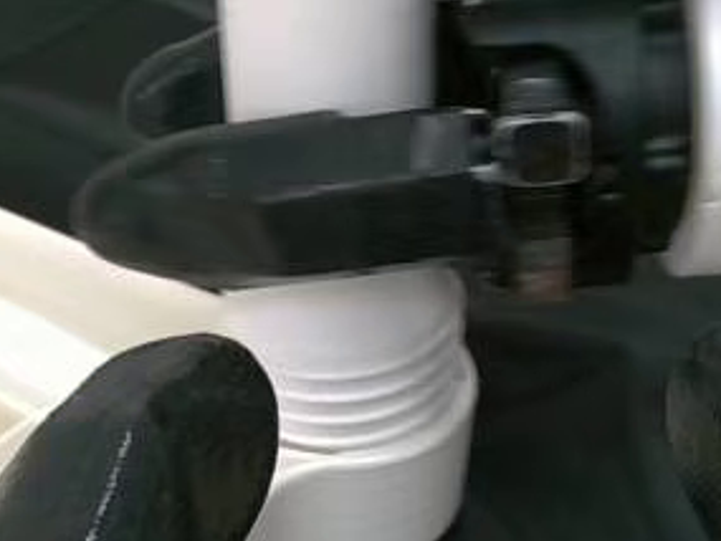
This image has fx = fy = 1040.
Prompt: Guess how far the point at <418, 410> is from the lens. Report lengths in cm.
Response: Maybe 21.2 centimeters.

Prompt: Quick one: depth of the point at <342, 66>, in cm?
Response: It's about 17.0 centimeters away.

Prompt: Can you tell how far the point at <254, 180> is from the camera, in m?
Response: Roughly 0.159 meters.

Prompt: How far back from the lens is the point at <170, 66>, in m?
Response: Roughly 0.205 meters.

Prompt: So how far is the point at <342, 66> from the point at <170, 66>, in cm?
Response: About 4.9 centimeters.

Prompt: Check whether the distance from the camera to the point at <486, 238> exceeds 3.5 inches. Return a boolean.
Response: True

